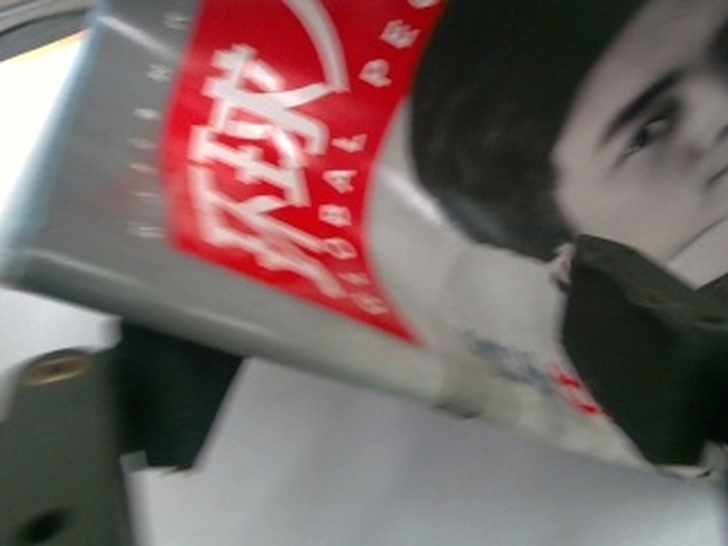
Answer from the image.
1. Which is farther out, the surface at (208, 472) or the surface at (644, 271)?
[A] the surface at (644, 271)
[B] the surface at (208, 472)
B
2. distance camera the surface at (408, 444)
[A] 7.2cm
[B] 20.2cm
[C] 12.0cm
B
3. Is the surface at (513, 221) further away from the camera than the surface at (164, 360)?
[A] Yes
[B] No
A
